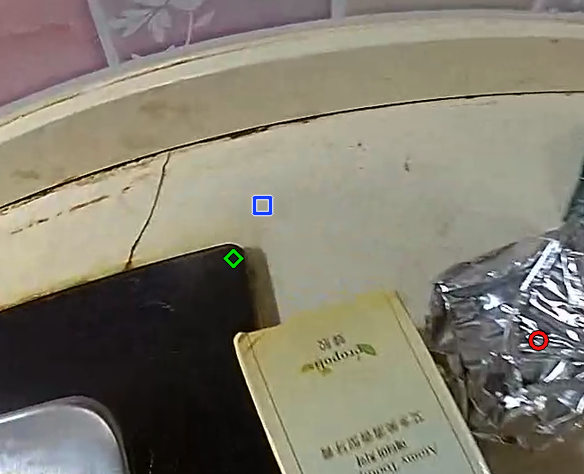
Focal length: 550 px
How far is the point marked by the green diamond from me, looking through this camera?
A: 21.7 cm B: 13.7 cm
A: 21.7 cm
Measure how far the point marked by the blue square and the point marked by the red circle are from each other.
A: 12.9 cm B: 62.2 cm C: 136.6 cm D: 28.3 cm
A: 12.9 cm
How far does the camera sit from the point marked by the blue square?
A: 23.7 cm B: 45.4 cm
A: 23.7 cm
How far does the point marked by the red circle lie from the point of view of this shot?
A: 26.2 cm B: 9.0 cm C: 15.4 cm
C: 15.4 cm
